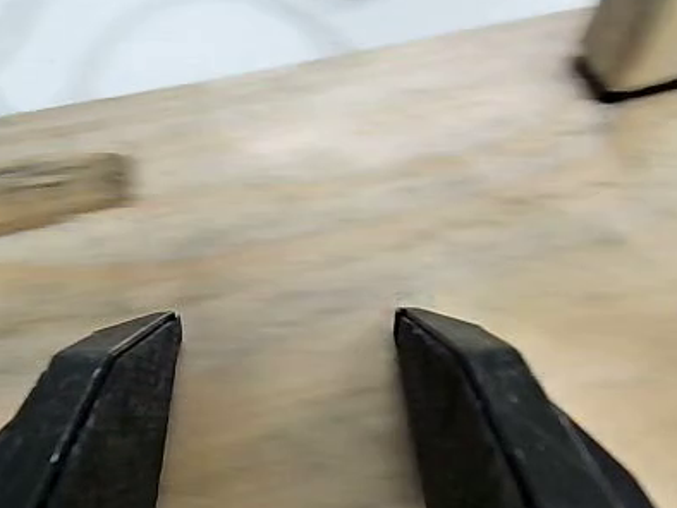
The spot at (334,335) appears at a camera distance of 10.3 centimeters.
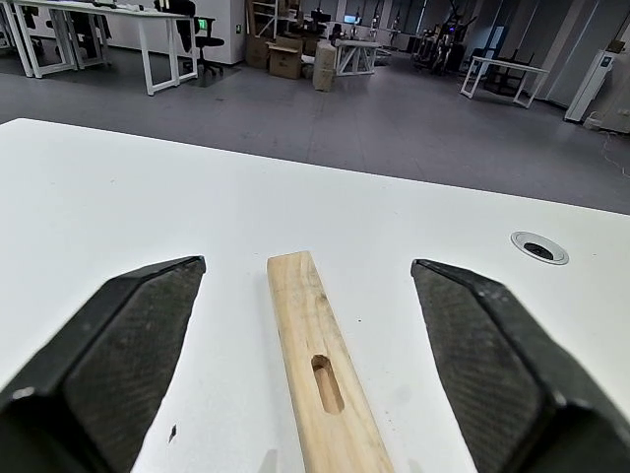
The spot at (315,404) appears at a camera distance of 14.8 centimeters.
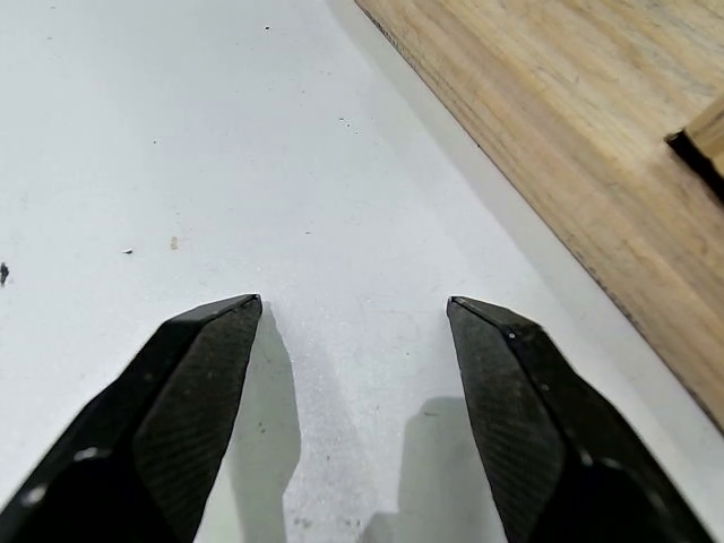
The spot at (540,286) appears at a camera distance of 11.2 centimeters.
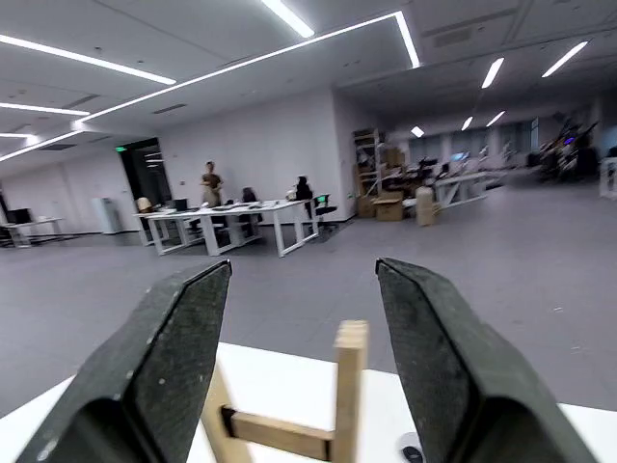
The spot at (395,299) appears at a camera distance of 8.5 centimeters.
